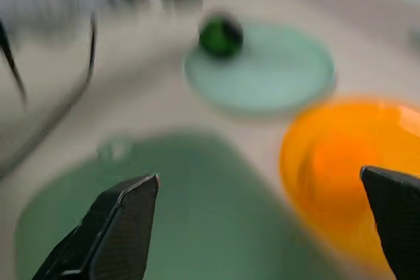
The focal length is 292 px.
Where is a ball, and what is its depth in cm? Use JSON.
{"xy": [220, 36], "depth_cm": 40.1}
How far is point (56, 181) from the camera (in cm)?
28.3
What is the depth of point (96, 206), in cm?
7.1
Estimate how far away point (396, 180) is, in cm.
8.2
